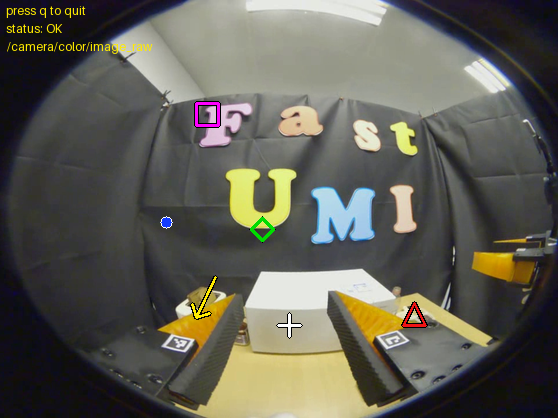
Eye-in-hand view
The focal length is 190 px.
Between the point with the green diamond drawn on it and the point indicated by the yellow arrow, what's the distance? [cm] 78.1 centimeters
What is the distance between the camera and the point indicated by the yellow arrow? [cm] 9.5 centimeters
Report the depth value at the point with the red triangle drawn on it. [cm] 52.5 centimeters
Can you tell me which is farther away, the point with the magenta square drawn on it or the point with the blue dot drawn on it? the point with the magenta square drawn on it
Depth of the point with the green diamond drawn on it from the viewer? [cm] 87.5 centimeters
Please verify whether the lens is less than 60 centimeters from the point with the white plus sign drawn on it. yep
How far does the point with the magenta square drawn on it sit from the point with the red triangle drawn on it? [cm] 167.4 centimeters
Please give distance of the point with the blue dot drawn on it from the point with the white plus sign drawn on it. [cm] 77.8 centimeters
